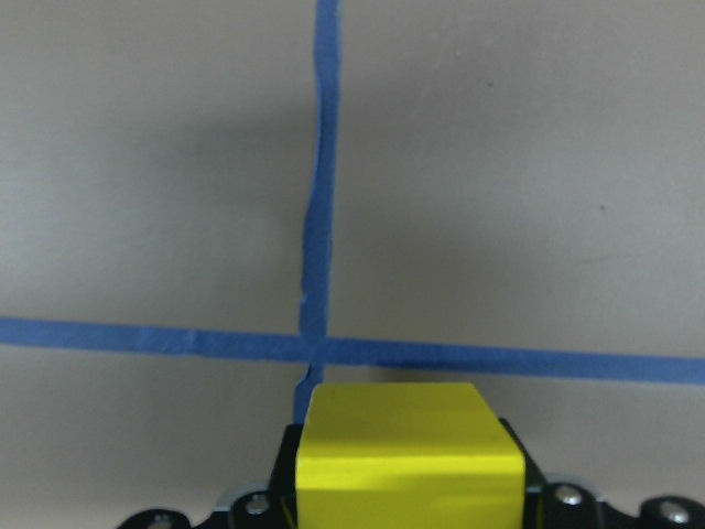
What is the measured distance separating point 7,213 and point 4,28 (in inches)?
2.45

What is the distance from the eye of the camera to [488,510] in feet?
0.370

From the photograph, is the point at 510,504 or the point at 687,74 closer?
the point at 510,504

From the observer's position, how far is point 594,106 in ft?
0.575

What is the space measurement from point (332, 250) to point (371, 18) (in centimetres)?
7.9

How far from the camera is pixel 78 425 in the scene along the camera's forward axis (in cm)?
18.7

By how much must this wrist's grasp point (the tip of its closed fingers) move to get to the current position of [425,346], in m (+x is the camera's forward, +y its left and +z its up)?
(0.024, -0.013, 0.029)

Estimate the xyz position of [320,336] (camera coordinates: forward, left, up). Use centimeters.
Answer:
(18.4, 1.3, -2.5)

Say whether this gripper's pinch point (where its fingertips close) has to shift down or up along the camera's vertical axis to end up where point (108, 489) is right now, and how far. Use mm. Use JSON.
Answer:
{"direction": "down", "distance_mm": 26}

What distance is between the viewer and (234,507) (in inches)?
4.25

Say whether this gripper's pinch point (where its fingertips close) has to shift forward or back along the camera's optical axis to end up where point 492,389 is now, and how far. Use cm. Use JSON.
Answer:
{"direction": "forward", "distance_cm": 2.7}

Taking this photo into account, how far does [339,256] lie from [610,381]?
10.9 centimetres

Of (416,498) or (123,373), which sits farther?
(123,373)

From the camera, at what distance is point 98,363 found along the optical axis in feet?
0.605

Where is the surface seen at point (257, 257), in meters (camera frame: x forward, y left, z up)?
(0.181, 0.035, 0.003)

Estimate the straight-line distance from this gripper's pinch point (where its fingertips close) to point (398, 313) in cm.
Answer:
4.7

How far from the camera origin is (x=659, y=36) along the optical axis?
0.173m

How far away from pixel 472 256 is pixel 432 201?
24mm

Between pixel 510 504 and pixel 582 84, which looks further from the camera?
pixel 582 84

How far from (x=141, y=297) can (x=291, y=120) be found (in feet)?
0.268

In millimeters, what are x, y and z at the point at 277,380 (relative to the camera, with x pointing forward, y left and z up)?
(186, 29, -42)

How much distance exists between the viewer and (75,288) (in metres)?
0.181

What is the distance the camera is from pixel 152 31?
0.562 ft

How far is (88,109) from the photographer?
0.174 meters

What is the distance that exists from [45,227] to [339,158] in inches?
4.17
